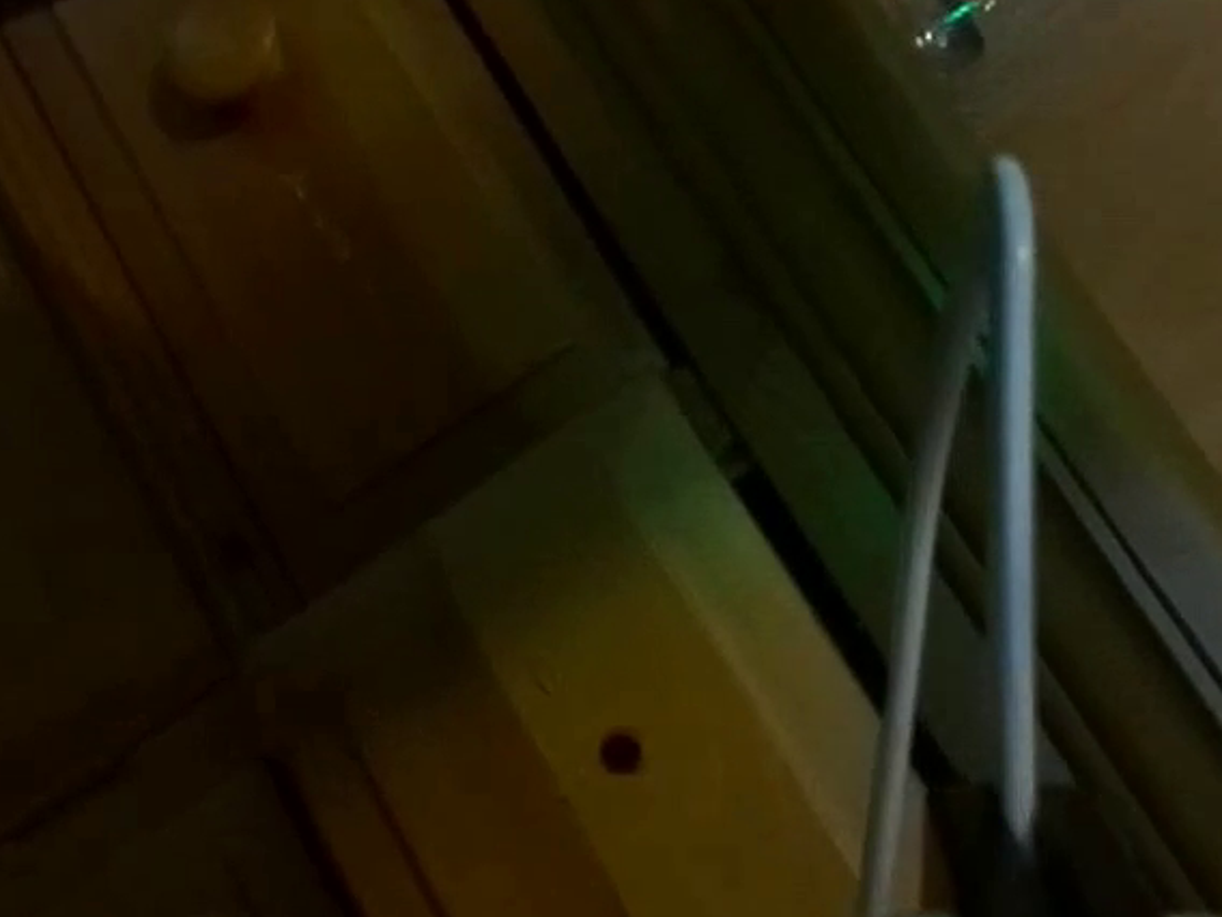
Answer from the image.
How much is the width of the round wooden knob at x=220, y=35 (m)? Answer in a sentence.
The round wooden knob at x=220, y=35 measures 0.044 metres across.
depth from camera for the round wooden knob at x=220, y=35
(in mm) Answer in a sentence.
From the lens, the round wooden knob at x=220, y=35 is about 568 millimetres away.
